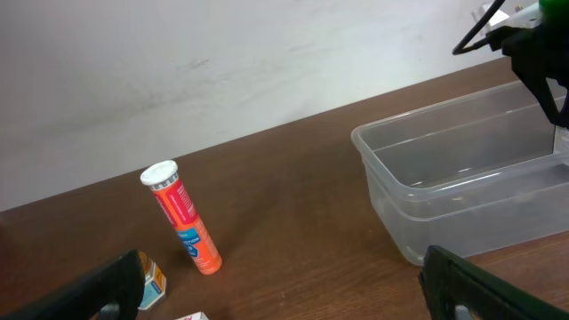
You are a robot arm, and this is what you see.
- Relative to the hand, does the container at x=459, y=209 fall on the left or right?
- right
- How much left-right adjustment before the fingers are lined up with the white cap at x=161, y=170?
- left 113mm
